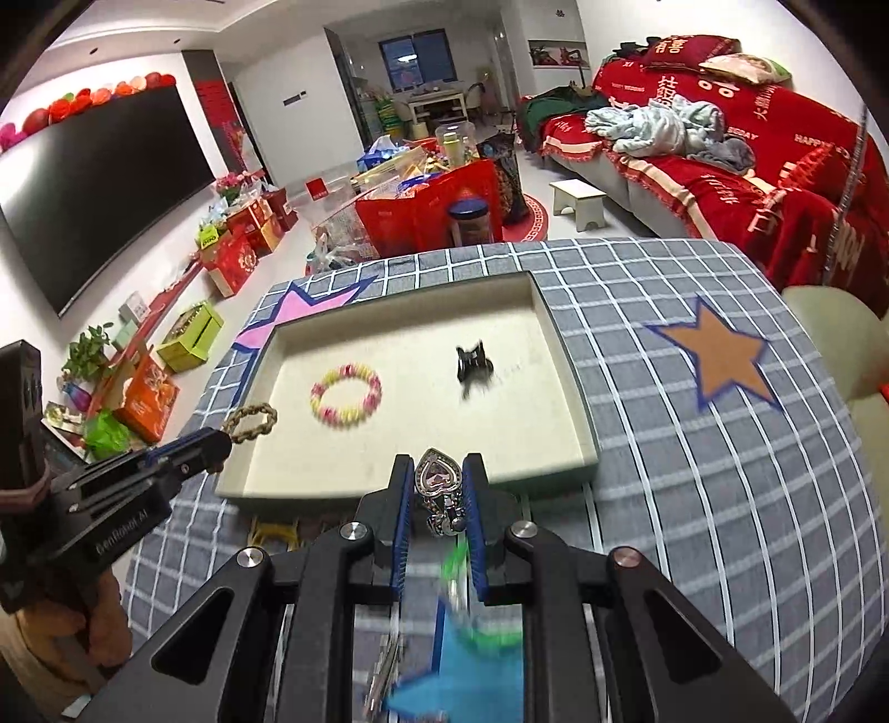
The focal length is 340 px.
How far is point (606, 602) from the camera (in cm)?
5.6
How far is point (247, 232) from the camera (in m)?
2.086
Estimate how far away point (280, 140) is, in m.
3.379
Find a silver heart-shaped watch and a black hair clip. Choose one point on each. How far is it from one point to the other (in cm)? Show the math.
Silver heart-shaped watch: at (439, 480), depth ≈ 11.9 cm
Black hair clip: at (474, 365), depth ≈ 28.6 cm
Difference in the image plane ≈ 5.7 cm
Depth difference = 28.6 − 11.9 = 16.7 cm
Total distance = √(difference in the image plane² + depth difference²) = √(5.7² + 16.7²) = 17.6 cm
